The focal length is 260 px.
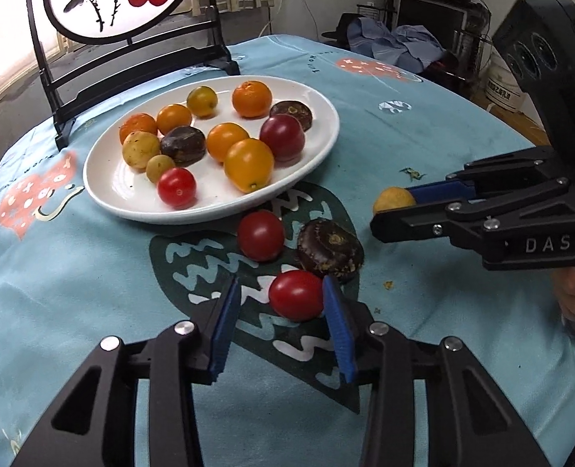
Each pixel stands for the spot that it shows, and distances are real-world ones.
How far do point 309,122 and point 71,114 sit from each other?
0.429m

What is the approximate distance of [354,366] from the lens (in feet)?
0.227

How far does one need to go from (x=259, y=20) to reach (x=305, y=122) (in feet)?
3.479

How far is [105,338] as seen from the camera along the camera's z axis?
64mm

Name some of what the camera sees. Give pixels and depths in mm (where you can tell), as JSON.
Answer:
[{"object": "white plate", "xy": [114, 196]}, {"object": "red tomato", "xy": [261, 236], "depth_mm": 150}, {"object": "yellow fruit", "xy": [394, 199], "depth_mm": 134}, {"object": "dark brown fruit", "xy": [329, 250], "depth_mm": 142}]

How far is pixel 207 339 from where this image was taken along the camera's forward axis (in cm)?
7.5

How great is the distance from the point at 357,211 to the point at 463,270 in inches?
3.71

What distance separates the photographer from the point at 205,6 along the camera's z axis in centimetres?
63.8

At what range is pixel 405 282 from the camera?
15.2cm

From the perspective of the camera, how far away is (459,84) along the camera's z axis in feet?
2.496

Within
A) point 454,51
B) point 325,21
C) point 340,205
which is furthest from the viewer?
point 325,21

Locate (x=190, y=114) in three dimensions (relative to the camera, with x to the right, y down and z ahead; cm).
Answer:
(-10.4, -12.5, 23.7)

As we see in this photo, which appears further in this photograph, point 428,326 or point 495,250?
point 428,326

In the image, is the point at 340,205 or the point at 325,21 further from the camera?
the point at 325,21

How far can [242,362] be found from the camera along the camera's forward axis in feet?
0.410

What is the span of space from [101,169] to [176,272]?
5.86 inches

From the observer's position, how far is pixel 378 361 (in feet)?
0.223

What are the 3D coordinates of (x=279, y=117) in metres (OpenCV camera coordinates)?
(-0.006, -0.094, 0.192)
